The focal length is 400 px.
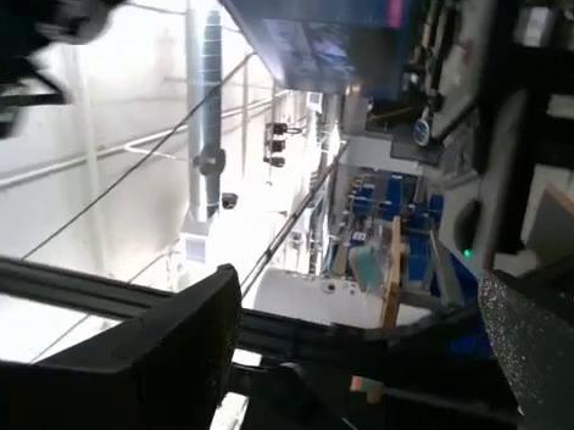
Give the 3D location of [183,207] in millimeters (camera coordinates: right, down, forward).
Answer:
(-1139, -80, 4508)

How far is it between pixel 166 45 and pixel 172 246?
2029 mm

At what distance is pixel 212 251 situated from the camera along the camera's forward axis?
4512 millimetres

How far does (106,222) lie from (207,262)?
130.5 cm

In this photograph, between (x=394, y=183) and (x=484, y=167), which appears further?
(x=394, y=183)

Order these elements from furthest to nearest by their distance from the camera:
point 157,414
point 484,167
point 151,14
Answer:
point 151,14 > point 484,167 > point 157,414

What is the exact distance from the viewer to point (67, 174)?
2.925 m

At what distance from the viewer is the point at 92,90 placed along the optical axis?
304.4 centimetres

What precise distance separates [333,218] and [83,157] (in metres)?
2.854

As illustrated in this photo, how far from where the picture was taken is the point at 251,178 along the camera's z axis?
5.055 meters

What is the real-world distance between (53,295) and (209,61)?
12.227 ft

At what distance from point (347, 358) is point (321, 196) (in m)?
4.597

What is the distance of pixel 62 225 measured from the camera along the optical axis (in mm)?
2937

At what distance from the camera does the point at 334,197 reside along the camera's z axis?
4.952 meters

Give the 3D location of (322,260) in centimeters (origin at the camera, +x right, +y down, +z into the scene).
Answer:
(44.6, 55.8, 486.3)

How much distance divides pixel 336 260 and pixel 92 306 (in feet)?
14.526

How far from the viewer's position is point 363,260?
2569 mm

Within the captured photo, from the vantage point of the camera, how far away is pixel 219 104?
4.103 m

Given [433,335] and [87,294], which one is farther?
[87,294]

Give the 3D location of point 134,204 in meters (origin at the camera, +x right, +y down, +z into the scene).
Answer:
(-1.368, -0.098, 3.703)

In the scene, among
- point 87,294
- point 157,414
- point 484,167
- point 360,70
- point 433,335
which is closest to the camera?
point 157,414

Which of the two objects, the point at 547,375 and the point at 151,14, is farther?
the point at 151,14

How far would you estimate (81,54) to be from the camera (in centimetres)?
290.1
